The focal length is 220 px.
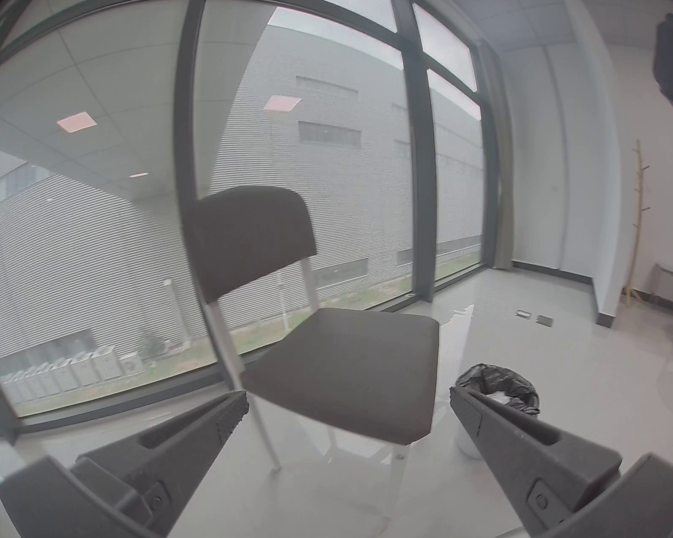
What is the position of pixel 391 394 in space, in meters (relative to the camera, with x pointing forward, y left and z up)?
(0.313, -0.088, -0.200)

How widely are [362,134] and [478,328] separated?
1.42 metres

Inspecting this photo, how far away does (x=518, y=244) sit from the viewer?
93.13 inches

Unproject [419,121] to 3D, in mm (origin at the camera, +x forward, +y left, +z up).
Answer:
(1385, -595, 1091)

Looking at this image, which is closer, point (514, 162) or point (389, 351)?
point (389, 351)

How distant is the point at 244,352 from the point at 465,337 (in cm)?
126.2

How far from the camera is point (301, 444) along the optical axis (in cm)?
60.7

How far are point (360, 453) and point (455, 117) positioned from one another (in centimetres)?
268.6

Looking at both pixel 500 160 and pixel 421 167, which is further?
pixel 500 160

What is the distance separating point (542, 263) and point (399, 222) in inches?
88.91

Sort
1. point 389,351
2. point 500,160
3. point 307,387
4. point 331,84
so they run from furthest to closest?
point 500,160 → point 331,84 → point 389,351 → point 307,387

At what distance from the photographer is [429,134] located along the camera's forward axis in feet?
4.50

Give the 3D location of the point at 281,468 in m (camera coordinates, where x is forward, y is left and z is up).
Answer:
(0.517, 0.178, -0.619)

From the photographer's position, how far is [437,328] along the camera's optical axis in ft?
1.70

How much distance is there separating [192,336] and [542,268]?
3.54 m

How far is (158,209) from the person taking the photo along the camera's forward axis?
28.12 inches

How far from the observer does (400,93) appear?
1.36 m

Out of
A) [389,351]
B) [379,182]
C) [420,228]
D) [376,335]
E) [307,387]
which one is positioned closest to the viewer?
[307,387]

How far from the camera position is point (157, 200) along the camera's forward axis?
70.3 cm

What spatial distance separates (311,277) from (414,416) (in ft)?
1.67

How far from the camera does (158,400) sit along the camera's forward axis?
28.56 inches

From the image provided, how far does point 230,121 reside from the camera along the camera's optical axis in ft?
2.68
